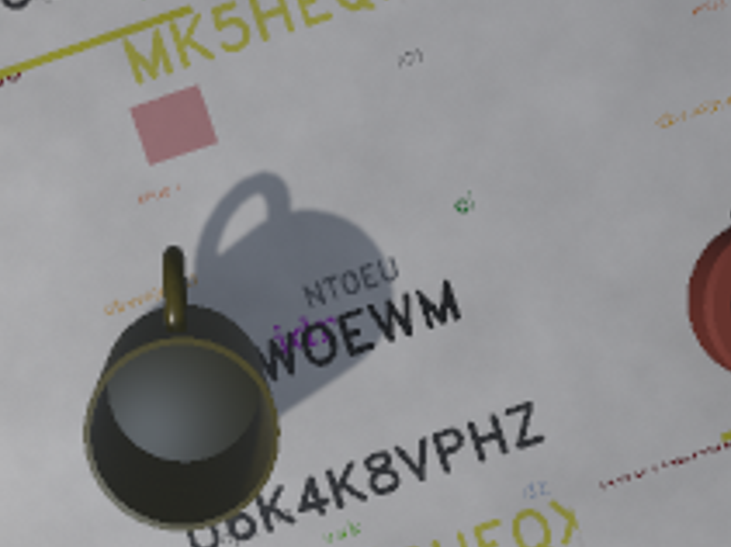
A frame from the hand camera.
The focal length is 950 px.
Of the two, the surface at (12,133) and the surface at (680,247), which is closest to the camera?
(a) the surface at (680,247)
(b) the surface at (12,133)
(b)

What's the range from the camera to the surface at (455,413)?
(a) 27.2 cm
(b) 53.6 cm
(b)

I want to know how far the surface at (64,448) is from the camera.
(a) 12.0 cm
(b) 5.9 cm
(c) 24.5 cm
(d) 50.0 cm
(d)

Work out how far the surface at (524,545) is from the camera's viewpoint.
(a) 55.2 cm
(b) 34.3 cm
(a)

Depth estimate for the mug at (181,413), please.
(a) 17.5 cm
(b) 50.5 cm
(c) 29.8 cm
(b)

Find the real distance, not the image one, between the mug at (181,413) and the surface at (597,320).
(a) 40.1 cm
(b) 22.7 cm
(b)

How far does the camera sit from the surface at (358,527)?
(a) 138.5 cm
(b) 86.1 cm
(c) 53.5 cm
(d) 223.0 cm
(c)

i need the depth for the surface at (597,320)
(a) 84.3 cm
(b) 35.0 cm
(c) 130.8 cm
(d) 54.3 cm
(d)

